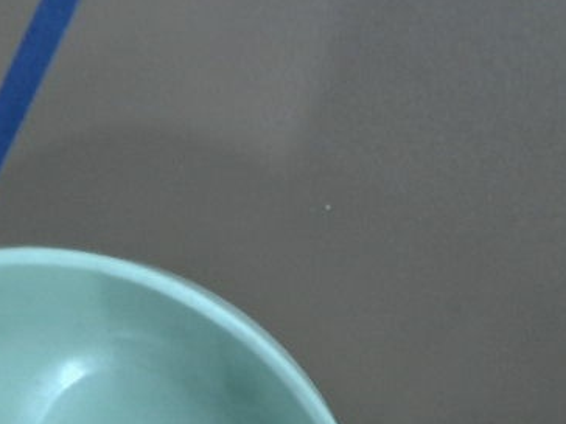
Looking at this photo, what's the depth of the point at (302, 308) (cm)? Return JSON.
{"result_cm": 17.3}

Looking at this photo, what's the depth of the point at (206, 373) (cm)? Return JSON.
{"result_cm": 16.7}

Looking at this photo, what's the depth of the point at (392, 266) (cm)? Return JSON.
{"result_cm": 17.0}

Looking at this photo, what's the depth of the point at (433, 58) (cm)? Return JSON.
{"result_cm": 16.7}

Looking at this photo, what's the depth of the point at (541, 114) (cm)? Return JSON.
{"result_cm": 16.5}

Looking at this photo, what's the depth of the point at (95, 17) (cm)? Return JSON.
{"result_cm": 17.4}

